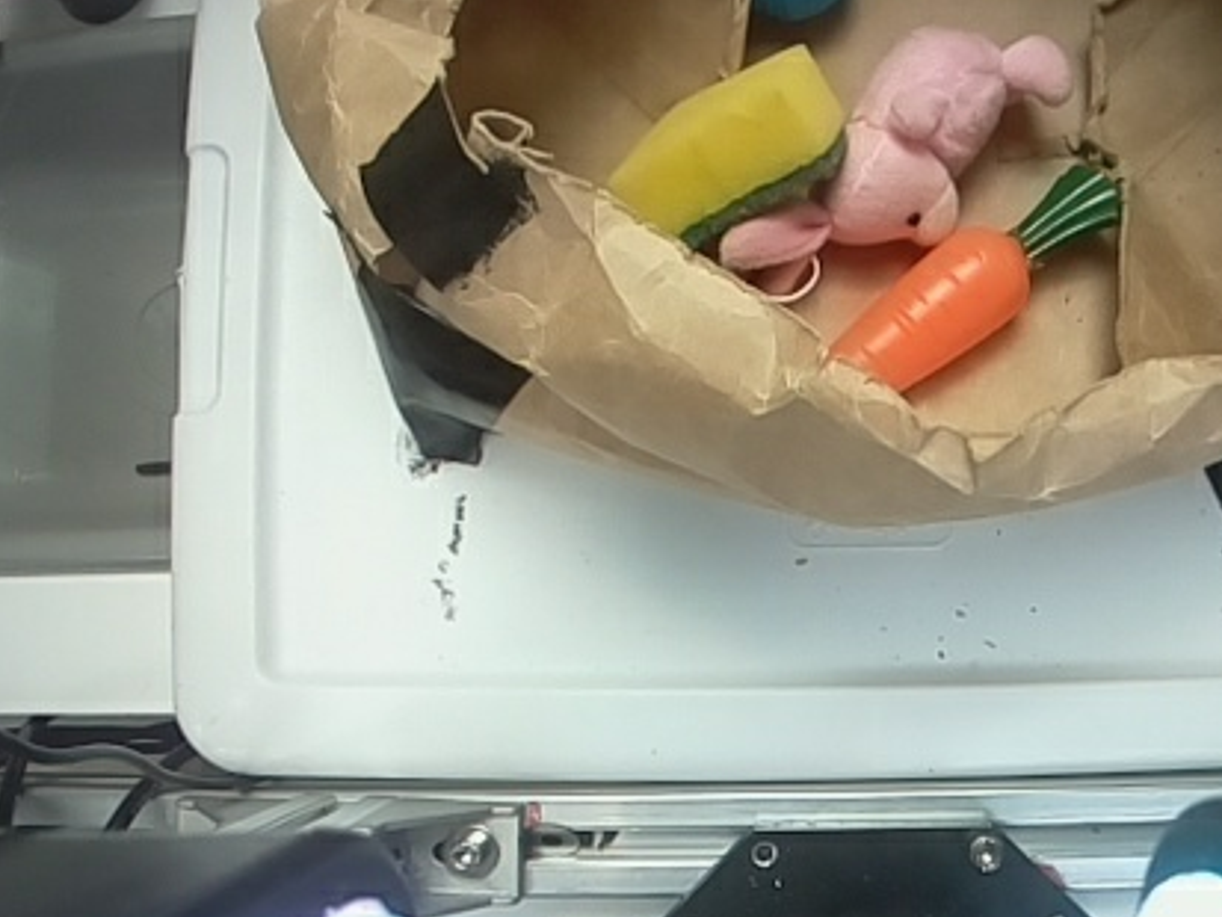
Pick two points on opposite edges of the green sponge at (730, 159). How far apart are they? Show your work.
True size ≈ 3.3 cm
Edge pixels: (698, 94), (757, 213)
Size in the image = √((757 − 698)² + (213 − 94)²) = 133 px
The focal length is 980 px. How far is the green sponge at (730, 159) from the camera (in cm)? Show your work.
Depth = focal length × true size / size in the image = 980 × 3.3 / 133 = 24.3 cm
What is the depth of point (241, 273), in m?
0.284
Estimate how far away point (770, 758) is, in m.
0.274
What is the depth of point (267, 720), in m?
0.278
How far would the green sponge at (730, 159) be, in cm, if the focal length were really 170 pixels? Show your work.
Depth = focal length × true size / size in the image = 170 × 3.3 / 133 = 4.2 cm
